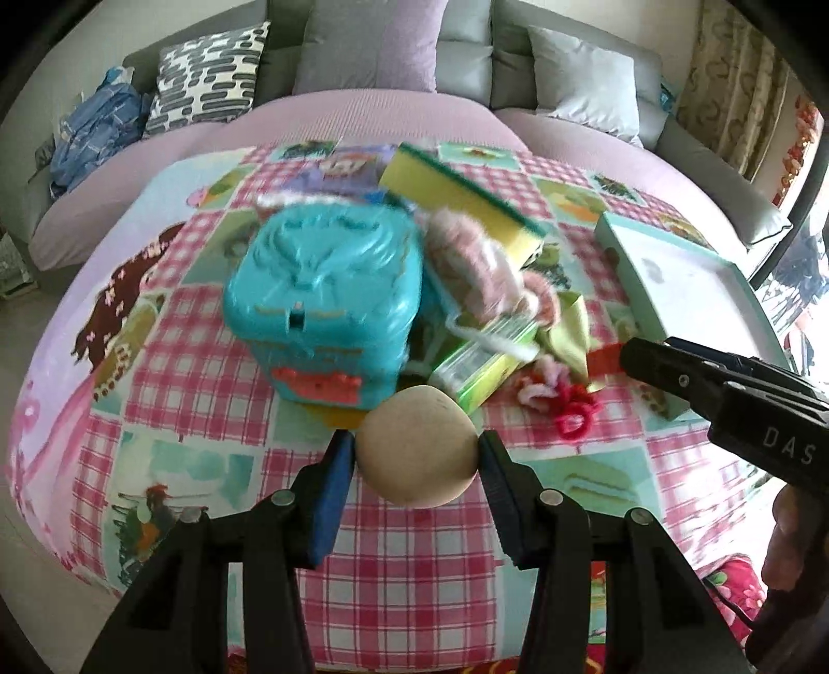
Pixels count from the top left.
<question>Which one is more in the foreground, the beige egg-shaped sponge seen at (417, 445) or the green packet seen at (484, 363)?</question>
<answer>The beige egg-shaped sponge</answer>
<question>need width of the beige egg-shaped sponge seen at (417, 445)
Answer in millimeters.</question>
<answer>47 millimeters</answer>
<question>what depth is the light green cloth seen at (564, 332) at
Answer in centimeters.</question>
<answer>19.6 centimeters</answer>
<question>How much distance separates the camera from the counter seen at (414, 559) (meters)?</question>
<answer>0.131 meters</answer>
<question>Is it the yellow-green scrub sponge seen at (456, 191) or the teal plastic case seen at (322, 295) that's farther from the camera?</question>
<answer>The yellow-green scrub sponge</answer>
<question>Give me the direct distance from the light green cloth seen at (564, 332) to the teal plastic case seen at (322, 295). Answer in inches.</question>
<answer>6.3 inches</answer>
